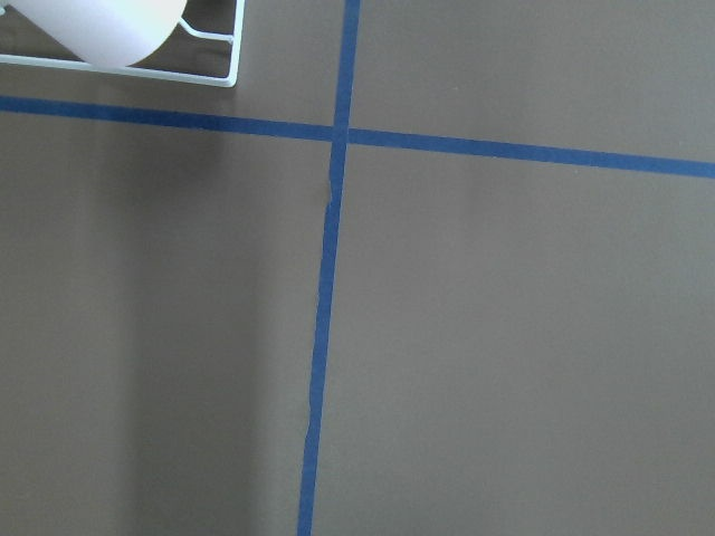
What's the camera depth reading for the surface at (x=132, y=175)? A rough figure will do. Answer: 34 centimetres
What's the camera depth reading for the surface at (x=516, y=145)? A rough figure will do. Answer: 34 centimetres
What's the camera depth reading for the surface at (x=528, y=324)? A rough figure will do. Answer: 35 centimetres
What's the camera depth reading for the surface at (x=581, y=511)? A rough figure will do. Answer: 36 centimetres
